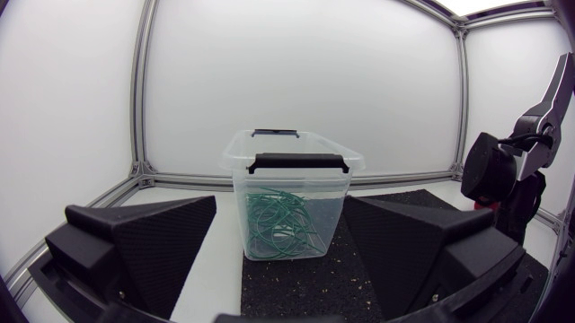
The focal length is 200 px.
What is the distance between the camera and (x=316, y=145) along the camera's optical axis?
435 millimetres

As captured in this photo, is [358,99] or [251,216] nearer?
[251,216]

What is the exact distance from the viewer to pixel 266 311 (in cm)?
18.9

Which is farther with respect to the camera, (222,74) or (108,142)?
(222,74)

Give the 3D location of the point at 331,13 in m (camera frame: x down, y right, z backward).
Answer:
(-0.449, 0.175, -0.564)

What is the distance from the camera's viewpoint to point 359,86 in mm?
622

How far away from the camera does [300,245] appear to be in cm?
28.4

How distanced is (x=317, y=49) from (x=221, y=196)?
0.532m

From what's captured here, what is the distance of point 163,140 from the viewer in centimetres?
58.7

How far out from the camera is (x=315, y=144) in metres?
0.443

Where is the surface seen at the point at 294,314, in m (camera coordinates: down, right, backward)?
(0.206, 0.019, -0.185)

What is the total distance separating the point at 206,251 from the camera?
1.015 ft

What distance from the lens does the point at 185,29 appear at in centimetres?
52.8

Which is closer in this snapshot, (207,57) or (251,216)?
(251,216)

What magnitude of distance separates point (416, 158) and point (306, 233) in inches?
26.65

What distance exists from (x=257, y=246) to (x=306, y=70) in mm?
513

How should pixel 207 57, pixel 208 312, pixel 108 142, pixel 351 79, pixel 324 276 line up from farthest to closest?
pixel 351 79
pixel 207 57
pixel 108 142
pixel 324 276
pixel 208 312

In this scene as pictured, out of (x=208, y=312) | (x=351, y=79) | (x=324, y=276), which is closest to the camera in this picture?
(x=208, y=312)

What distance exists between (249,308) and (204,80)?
0.583 metres

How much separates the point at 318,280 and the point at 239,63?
1.900 feet

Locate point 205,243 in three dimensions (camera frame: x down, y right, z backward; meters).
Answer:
(0.183, -0.138, -0.333)

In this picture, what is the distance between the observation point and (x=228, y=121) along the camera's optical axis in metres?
0.600

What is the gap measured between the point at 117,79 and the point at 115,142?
0.596 feet
